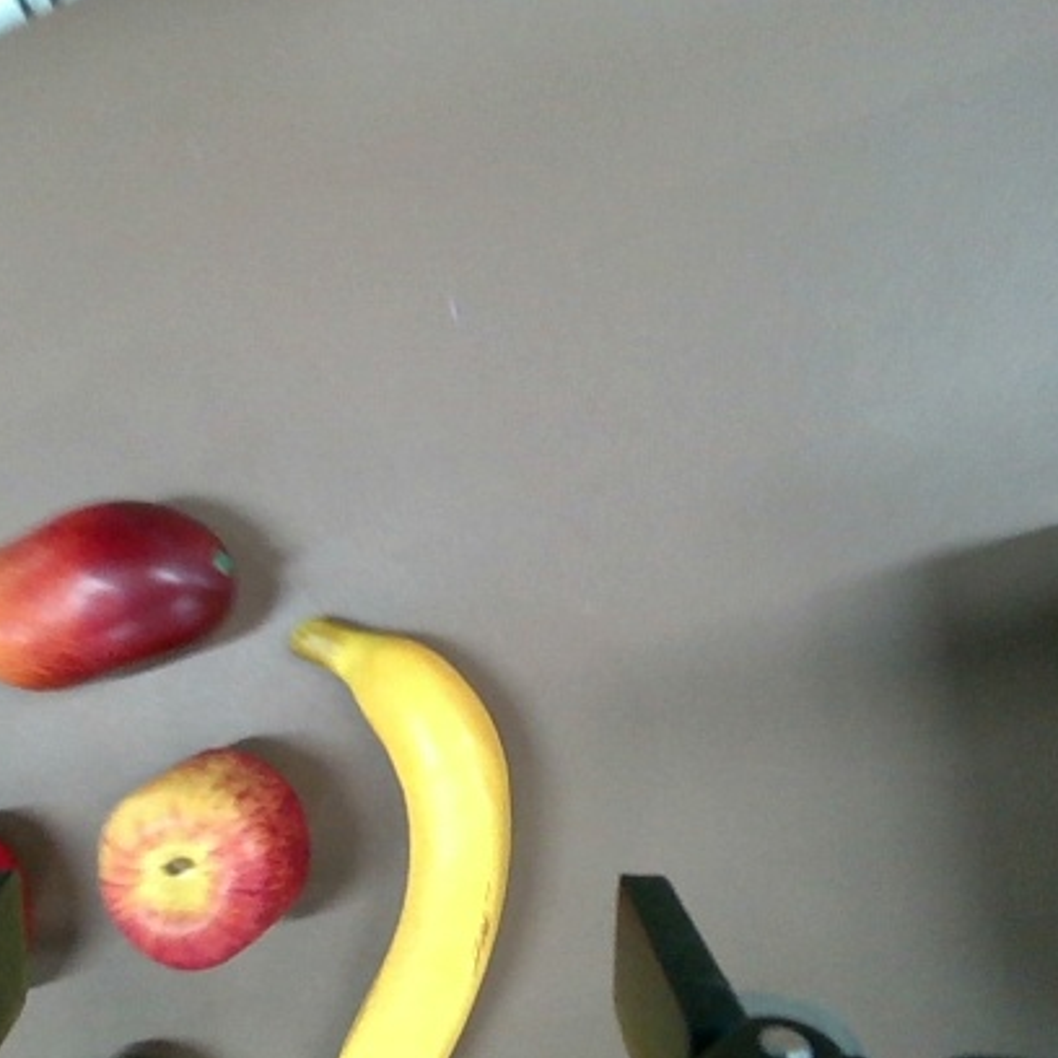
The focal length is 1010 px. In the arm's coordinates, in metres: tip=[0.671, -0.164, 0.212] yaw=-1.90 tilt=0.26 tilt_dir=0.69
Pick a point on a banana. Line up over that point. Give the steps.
Banana: pixel (439, 737)
Where the gripper would land: (472, 750)
Offset right in the picture ≈ -0.012 m
Offset up in the picture ≈ 0.004 m
Picture right, in the arm's axes = (cos(yaw), sin(yaw)) = (cos(-1.90), sin(-1.90)) = (-0.323, -0.946)
Picture up, in the arm's axes = (-sin(yaw), cos(yaw)) = (0.946, -0.323)
Move = offset right * picture right + offset up * picture up = -0.012 * (-0.323, -0.946) + 0.004 * (0.946, -0.323) = (0.008, 0.010) m
New position = tip + move = (0.671, -0.164) + (0.008, 0.010) = (0.679, -0.154) m
Distance to move = sqrt(0.008^2 + 0.010^2) = 0.013 m
Lined up already (within 0.02 m)? 0.013 < 0.02, so yes
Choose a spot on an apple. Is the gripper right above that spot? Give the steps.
Apple: pixel (203, 854)
Where the gripper would land: (472, 750)
Offset right in the picture ≈ -0.089 m
Offset up in the picture ≈ -0.033 m
Picture right, in the arm's axes = (cos(yaw), sin(yaw)) = (cos(-1.90), sin(-1.90)) = (-0.323, -0.946)
Picture up, in the arm's axes = (-sin(yaw), cos(yaw)) = (0.946, -0.323)
Move = offset right * picture right + offset up * picture up = -0.089 * (-0.323, -0.946) + (-0.033) * (0.946, -0.323) = (-0.002, 0.095) m
New position = tip + move = (0.671, -0.164) + (-0.002, 0.095) = (0.669, -0.069) m
Distance to move = sqrt((-0.002)^2 + 0.095^2) = 0.095 m
Lined up (within 0.02 m)? 0.095 >= 0.02, so no
